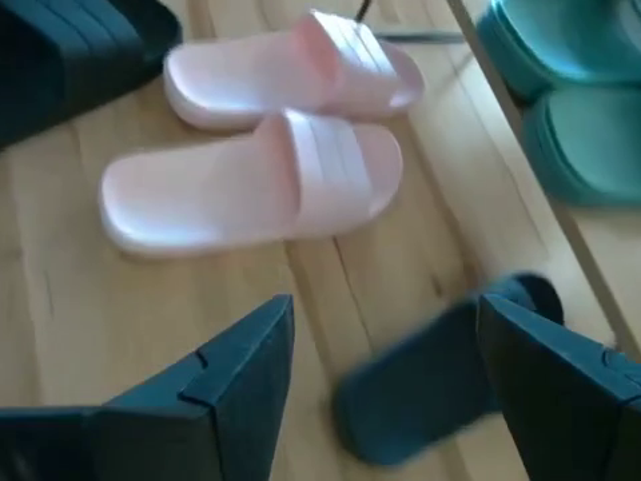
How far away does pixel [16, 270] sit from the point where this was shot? 0.304 metres.
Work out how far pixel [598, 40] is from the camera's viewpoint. 0.309 metres.
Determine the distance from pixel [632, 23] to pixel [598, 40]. 0.037 metres.
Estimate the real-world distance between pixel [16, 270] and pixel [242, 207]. 0.154 metres.
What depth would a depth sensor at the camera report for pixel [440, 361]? 0.334 metres.
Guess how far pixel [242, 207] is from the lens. 0.344 metres.
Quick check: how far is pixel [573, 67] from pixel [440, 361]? 0.233 metres.
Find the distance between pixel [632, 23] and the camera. 0.316 metres.
